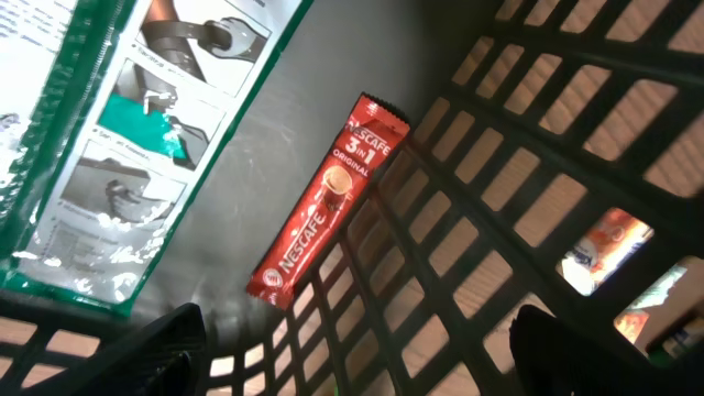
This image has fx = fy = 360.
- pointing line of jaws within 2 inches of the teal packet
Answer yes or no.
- No
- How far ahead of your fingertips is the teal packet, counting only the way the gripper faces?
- 4.2 inches forward.
